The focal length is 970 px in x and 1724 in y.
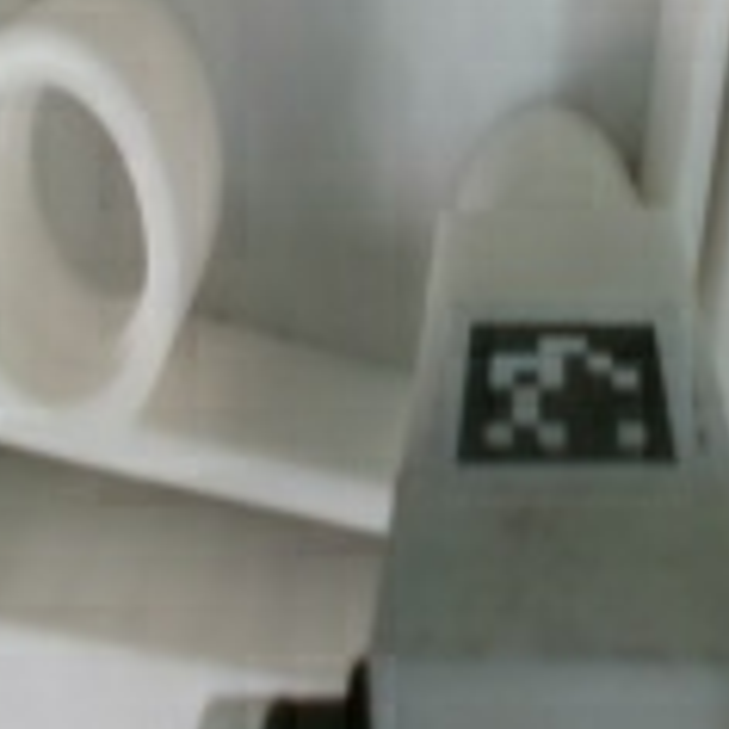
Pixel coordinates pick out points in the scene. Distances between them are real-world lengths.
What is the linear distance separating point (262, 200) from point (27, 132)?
0.115 feet

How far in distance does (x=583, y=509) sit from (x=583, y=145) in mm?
72

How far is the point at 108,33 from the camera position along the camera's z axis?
0.458 ft

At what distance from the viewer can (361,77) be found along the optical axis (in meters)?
0.154

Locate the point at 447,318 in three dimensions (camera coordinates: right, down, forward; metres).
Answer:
(0.008, -0.003, 0.095)

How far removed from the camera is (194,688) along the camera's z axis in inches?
5.88

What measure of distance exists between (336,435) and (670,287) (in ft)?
0.217

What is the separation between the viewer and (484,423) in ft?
0.281

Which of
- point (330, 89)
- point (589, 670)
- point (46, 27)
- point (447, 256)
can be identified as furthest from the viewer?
point (330, 89)

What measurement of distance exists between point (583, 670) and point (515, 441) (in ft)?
0.055

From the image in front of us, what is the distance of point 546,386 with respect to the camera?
0.288ft

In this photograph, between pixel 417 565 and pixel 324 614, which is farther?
pixel 324 614

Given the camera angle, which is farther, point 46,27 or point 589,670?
point 46,27

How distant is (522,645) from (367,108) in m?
0.092

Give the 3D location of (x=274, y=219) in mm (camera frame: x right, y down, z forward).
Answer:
(-14, -13, 161)

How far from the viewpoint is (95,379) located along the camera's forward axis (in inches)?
5.71

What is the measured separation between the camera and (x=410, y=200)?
0.518 feet

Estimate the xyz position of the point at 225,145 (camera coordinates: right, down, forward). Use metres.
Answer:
(-0.022, -0.020, 0.159)

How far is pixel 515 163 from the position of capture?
5.72 inches

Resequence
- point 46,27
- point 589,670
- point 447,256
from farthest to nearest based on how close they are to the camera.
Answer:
1. point 46,27
2. point 447,256
3. point 589,670

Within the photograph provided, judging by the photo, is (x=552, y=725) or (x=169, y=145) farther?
(x=169, y=145)

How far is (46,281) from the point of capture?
0.518 ft

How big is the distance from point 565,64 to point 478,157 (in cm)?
1.6
